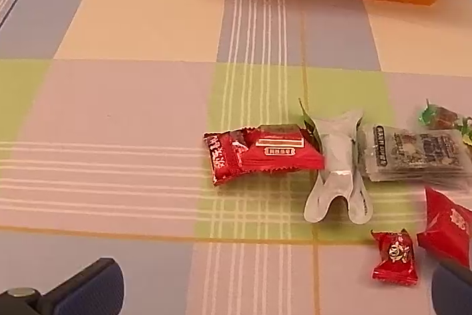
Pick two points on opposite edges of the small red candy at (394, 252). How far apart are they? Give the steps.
True size ≈ 3.2 cm
Edges: (394, 233), (395, 283)
Apparent size = √((395 − 394)² + (283 − 233)²) = 50 px
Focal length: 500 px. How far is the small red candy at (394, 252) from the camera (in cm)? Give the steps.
Depth = focal length × true size / apparent size = 500 × 3.2 / 50 = 32.0 cm
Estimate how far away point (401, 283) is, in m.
0.30
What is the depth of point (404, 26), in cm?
50.2
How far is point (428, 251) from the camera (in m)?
0.31
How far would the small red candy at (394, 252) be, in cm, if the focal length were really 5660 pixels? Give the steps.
Depth = focal length × true size / apparent size = 5660 × 3.2 / 50 = 362.2 cm
